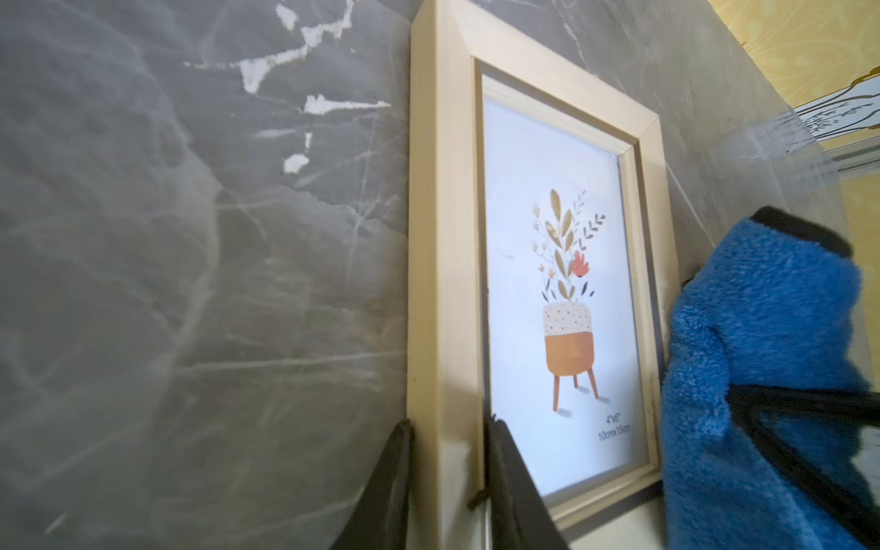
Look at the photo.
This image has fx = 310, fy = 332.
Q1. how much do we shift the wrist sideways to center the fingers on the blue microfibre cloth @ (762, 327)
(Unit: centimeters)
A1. Right: 12.6 cm.

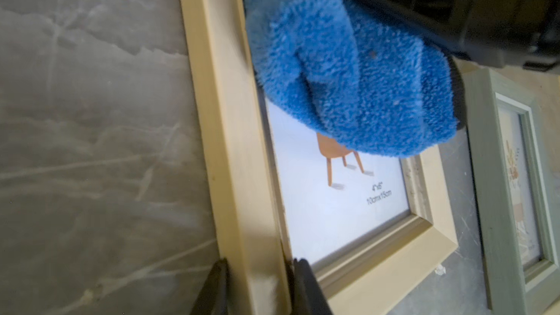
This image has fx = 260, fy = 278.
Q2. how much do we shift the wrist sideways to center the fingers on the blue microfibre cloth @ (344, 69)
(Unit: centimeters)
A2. Right: 3.4 cm.

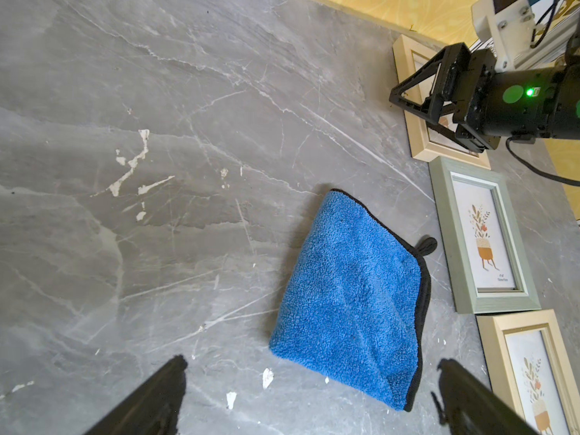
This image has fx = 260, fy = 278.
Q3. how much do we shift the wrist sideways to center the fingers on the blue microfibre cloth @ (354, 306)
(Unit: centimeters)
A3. Right: 4.3 cm.

